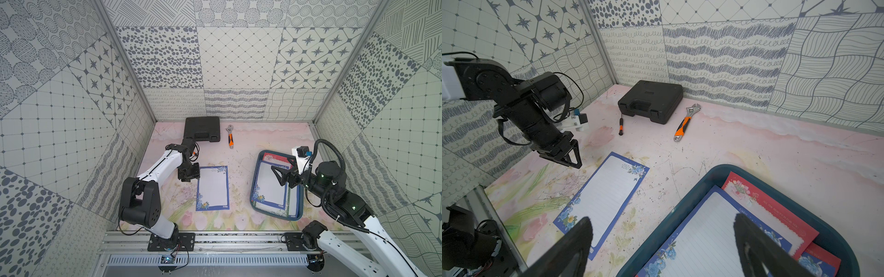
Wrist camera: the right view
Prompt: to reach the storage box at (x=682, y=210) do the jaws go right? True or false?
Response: true

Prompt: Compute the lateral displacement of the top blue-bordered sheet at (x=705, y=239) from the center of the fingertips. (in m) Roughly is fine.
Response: 0.09 m to the right

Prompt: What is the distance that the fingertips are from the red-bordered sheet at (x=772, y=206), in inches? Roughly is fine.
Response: 13 in

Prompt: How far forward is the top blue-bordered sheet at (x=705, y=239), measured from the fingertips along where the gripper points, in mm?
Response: 141 mm

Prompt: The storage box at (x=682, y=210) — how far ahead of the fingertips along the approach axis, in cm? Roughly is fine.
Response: 17 cm

